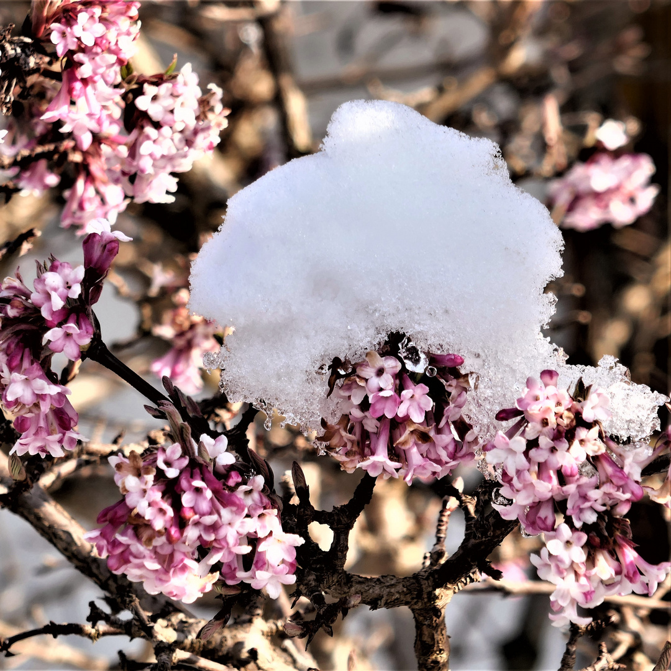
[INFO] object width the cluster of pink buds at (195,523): 53 mm
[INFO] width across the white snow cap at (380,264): 117 mm
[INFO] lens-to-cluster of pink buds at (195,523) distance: 283 mm
